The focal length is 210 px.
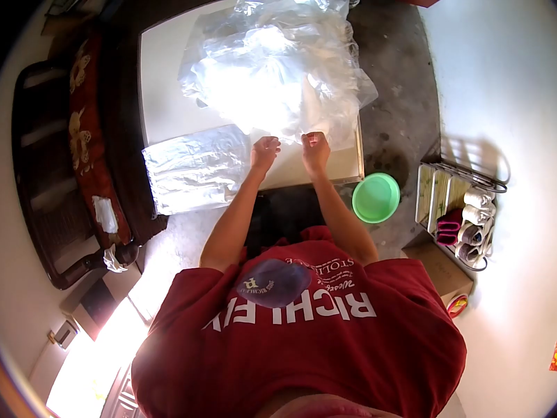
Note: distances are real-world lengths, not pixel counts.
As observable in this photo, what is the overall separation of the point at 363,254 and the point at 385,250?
1295 millimetres

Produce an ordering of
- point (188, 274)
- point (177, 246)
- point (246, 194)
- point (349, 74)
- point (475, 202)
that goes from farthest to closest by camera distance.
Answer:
point (177, 246)
point (475, 202)
point (349, 74)
point (246, 194)
point (188, 274)

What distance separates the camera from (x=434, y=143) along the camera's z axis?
1167 millimetres

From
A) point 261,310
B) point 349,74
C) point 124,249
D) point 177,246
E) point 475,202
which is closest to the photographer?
point 261,310

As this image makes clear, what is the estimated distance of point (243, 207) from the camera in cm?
44.8

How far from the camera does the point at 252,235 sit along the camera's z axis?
0.522 m

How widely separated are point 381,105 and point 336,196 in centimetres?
113.0

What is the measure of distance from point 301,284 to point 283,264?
0.055m

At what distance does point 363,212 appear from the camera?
131.1 centimetres

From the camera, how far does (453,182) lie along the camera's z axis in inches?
34.72

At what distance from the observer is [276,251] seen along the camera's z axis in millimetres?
378

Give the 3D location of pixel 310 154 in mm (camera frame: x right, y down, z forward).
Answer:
(76, -132, 501)

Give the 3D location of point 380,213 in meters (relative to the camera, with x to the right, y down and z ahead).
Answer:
(0.678, 0.034, 1.315)

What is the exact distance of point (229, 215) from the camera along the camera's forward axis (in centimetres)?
43.0

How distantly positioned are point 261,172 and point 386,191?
1.076m

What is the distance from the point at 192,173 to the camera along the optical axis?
728 mm

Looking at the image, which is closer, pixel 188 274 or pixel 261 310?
pixel 261 310

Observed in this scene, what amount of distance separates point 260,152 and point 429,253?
143.6cm

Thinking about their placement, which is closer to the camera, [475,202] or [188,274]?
[188,274]

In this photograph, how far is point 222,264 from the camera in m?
0.375

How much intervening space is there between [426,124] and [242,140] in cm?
128.8

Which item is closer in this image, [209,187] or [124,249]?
[209,187]

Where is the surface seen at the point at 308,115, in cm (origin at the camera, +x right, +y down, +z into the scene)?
(8.0, -26.3, 55.9)
